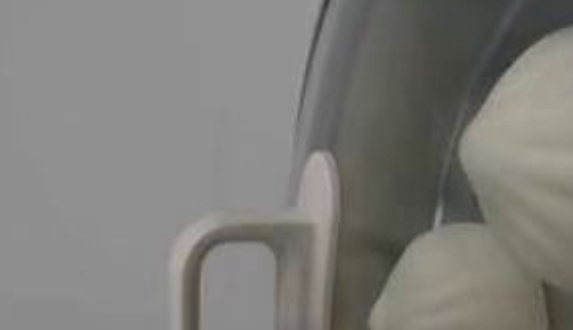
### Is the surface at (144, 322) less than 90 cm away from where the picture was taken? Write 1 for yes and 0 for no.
1

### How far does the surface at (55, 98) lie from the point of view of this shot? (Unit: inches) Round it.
19 in

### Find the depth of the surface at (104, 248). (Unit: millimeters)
482 mm

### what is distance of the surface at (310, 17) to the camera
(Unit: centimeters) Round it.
51 cm

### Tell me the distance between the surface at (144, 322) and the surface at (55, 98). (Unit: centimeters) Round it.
18 cm

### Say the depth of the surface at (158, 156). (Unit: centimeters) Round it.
49 cm

